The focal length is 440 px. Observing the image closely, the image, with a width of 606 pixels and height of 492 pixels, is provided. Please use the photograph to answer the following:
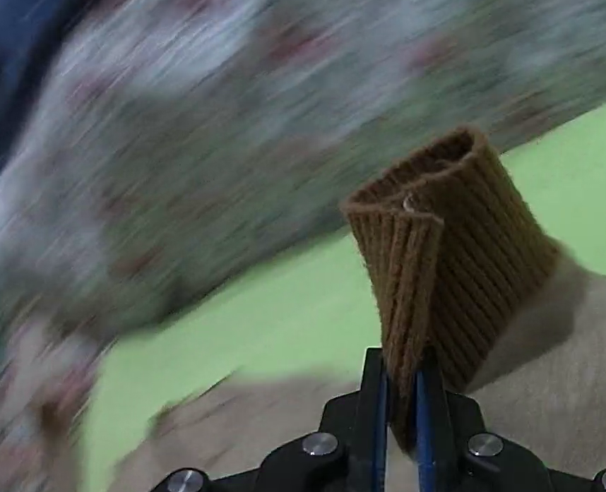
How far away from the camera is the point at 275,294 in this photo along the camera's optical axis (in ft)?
1.49

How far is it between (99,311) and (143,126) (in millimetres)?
389

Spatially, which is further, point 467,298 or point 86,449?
point 86,449

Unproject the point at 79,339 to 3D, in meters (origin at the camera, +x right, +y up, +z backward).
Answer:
(-0.421, -0.164, -0.723)

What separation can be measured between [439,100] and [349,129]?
82 millimetres

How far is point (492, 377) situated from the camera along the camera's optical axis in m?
0.12

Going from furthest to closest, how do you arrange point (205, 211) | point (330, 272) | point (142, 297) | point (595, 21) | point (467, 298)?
point (142, 297), point (205, 211), point (330, 272), point (595, 21), point (467, 298)

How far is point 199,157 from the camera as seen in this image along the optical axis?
1.404ft

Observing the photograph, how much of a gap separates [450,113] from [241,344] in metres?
0.30

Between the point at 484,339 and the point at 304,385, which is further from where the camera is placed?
the point at 304,385

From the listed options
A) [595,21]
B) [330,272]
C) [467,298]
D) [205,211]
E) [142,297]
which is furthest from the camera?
[142,297]

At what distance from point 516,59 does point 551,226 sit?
148 mm

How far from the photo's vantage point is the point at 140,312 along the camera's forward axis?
2.036ft

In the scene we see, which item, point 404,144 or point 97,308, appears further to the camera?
point 97,308

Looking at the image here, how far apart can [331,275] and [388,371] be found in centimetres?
29.9

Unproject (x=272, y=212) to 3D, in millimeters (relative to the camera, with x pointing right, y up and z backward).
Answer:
(-32, 35, -456)

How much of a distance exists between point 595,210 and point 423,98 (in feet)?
0.56

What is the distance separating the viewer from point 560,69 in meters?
0.29

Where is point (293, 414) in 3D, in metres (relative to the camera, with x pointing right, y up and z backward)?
(-0.011, -0.129, -0.322)

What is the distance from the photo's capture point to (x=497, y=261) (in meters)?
0.12

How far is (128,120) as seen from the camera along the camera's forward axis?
0.41 metres

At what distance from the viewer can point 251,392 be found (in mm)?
367

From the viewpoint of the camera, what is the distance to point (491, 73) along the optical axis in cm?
31.7
